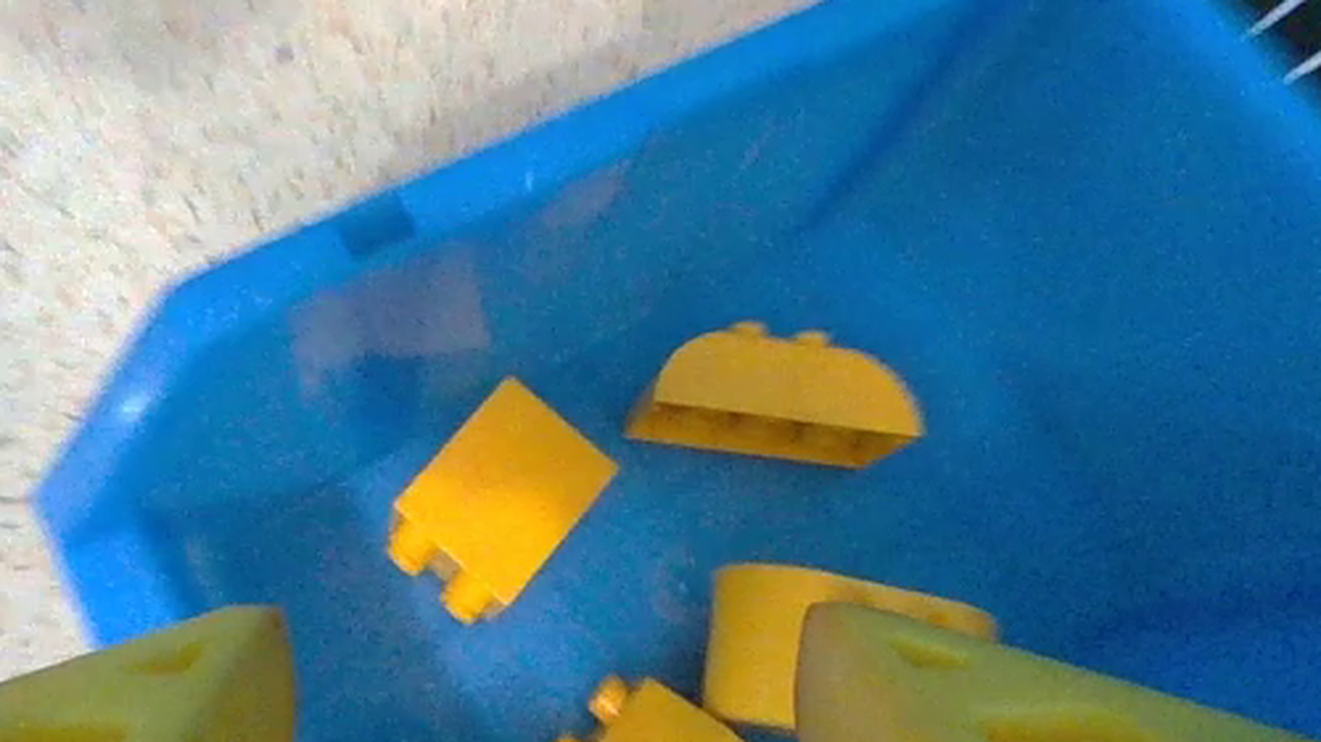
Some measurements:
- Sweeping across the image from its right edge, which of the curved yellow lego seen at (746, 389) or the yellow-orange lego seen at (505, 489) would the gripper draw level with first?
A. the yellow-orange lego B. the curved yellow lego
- B. the curved yellow lego
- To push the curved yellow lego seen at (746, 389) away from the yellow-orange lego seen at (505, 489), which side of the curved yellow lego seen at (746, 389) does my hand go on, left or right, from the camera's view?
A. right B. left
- B. left
